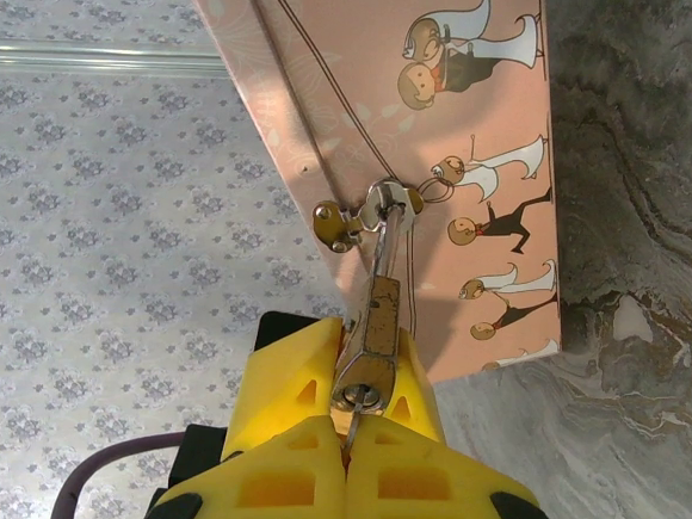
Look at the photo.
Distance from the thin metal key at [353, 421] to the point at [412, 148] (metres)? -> 0.092 metres
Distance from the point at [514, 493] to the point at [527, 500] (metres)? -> 0.002 metres
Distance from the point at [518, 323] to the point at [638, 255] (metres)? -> 0.052 metres
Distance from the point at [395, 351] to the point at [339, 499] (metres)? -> 0.042 metres
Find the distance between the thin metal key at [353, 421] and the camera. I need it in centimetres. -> 8.8 centimetres
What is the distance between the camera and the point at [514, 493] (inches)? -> 2.5 inches
